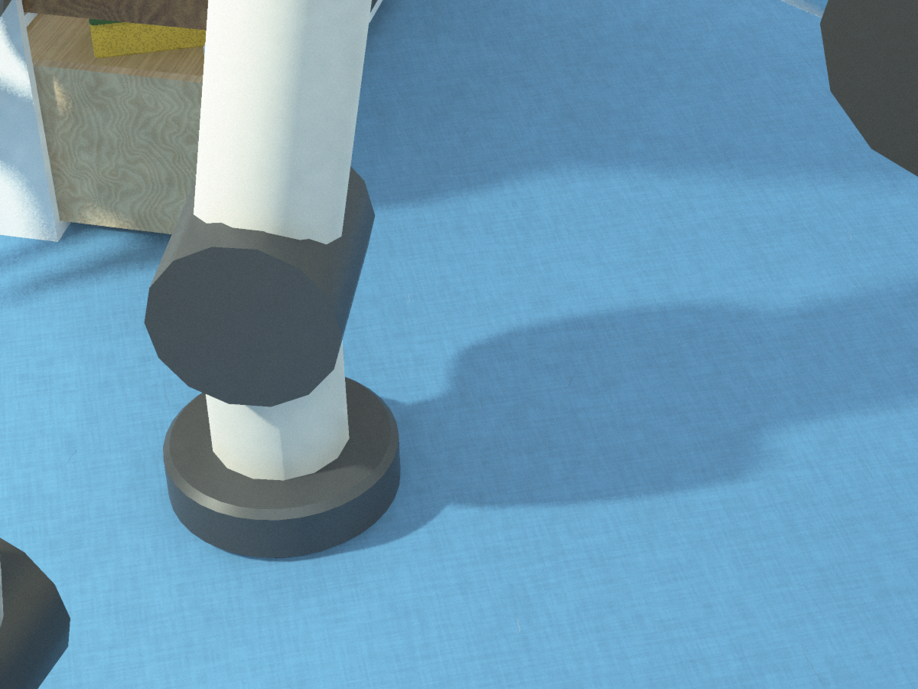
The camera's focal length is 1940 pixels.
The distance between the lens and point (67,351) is 118.6 centimeters.
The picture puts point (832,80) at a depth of 51.5 centimeters.
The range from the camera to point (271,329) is 95.1 centimeters.
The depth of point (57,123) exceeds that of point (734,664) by 27.1 centimeters.
